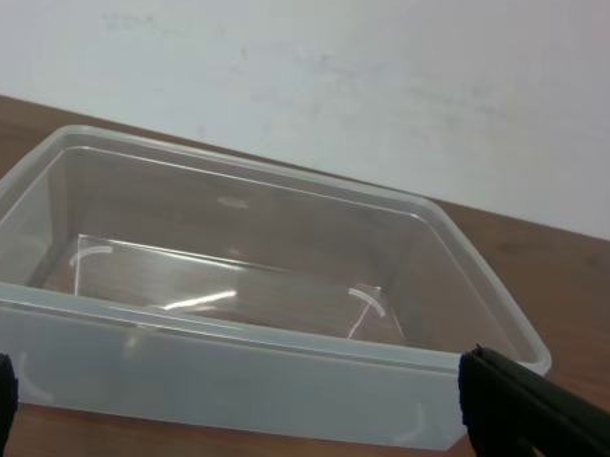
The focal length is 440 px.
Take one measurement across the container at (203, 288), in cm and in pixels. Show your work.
True size ≈ 19.5 cm
Edge pixels: (228, 427), (265, 164)
Size in the image = √((265 − 228)² + (427 − 164)²) = 266 px
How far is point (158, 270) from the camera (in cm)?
37.0
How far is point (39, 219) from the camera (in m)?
0.303
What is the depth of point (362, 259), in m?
0.404
